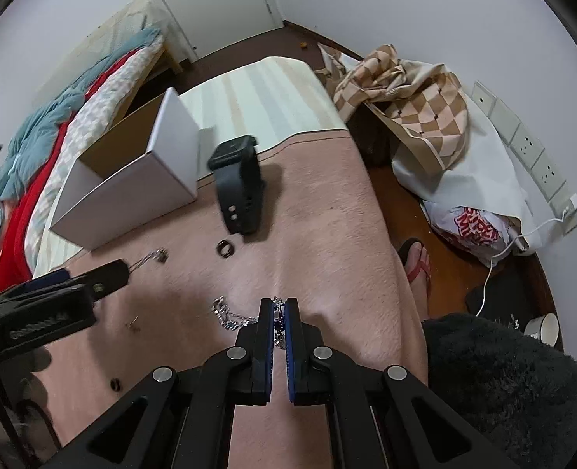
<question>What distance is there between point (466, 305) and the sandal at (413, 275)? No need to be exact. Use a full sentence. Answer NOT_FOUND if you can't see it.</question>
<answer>A straight line from point (466, 305) to the sandal at (413, 275) would be 20 centimeters long.</answer>
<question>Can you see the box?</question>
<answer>yes</answer>
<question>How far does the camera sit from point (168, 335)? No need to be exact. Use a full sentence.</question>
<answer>From where the picture was taken, point (168, 335) is about 16 centimeters away.</answer>
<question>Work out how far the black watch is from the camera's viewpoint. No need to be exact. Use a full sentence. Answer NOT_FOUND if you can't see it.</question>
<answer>The camera sees the black watch at a depth of 15 centimeters.</answer>
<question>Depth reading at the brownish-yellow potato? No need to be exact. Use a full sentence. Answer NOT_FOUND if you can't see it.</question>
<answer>NOT_FOUND</answer>
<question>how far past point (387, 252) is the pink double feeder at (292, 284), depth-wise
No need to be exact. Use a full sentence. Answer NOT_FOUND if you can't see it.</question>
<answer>NOT_FOUND</answer>
